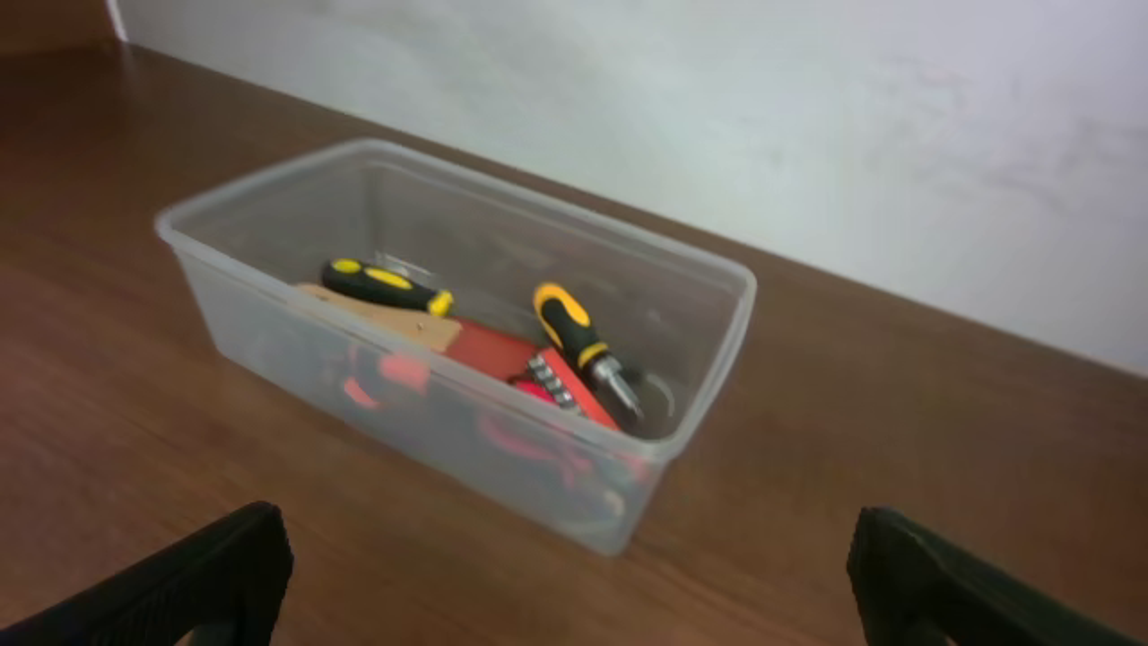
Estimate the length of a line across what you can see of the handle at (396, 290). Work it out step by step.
Physical size: about 9.9 cm
Edge pixels: (324, 270), (450, 306)
Size in pixels = sqrt((450 - 324)^2 + (306 - 270)^2) = 131 px
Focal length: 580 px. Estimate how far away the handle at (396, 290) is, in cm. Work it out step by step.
Depth = focal length * physical size / size in pixels = 580 * 9.9 / 131 = 43.8 cm
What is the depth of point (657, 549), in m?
0.313
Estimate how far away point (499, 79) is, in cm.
66.3
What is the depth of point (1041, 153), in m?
0.486
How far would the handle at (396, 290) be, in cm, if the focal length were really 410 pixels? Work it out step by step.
Depth = focal length * physical size / size in pixels = 410 * 9.9 / 131 = 31.0 cm
